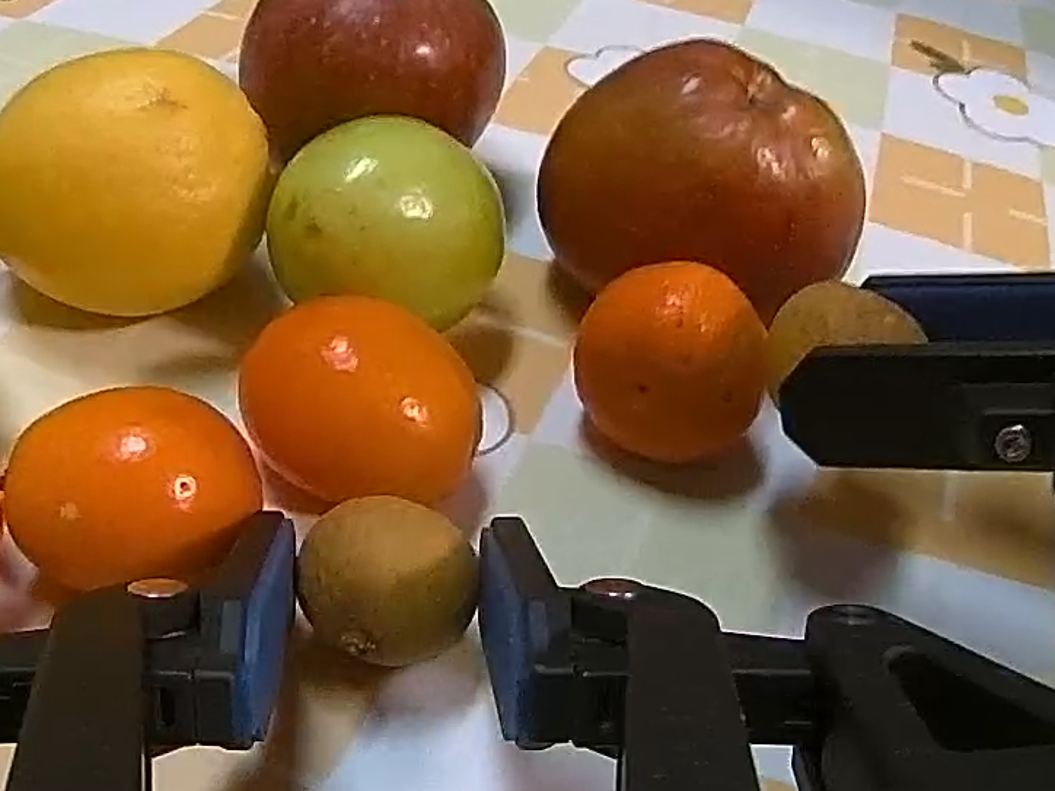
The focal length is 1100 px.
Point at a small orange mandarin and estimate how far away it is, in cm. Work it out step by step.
Position in the image: (357, 399)
Endpoints: (240, 396), (480, 403)
Size in pixels = sqrt((480 - 240)**2 + (403 - 396)**2) = 240 px
Physical size ~ 4.1 cm
Depth = focal length * physical size / size in pixels = 1100 * 4.1 / 240 = 18.8 cm
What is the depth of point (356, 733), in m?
0.157
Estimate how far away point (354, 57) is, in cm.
23.5
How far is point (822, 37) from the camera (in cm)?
36.3
